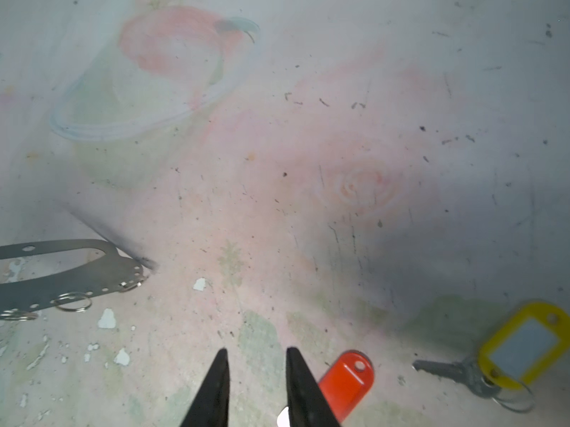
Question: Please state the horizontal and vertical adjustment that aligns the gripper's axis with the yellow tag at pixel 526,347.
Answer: 5.7 inches right / 0.9 inches down.

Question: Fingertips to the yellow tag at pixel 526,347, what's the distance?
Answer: 5.8 inches.

